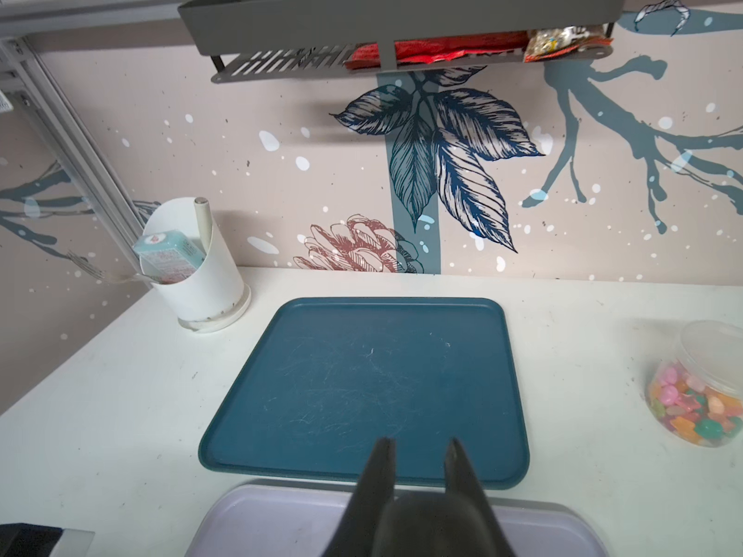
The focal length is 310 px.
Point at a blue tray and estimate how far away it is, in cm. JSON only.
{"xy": [356, 376], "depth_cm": 43.2}
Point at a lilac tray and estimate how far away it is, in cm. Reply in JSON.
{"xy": [269, 521], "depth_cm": 31.1}
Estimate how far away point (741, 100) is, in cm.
41.3
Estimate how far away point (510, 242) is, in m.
0.57
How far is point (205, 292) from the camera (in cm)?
48.3
